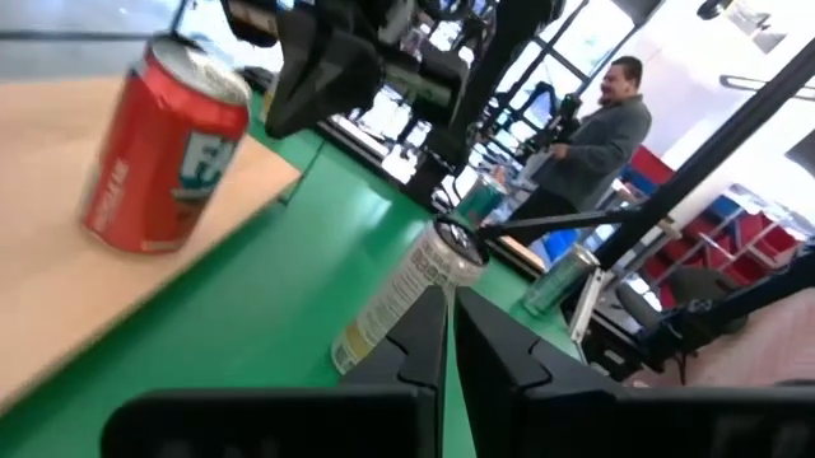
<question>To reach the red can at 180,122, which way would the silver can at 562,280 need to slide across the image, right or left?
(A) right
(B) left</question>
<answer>B</answer>
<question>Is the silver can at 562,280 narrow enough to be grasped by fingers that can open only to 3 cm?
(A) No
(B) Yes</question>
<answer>A</answer>
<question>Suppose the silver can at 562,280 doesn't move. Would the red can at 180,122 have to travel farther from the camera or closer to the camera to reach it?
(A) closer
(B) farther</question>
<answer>B</answer>
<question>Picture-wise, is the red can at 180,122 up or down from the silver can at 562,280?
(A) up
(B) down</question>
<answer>A</answer>
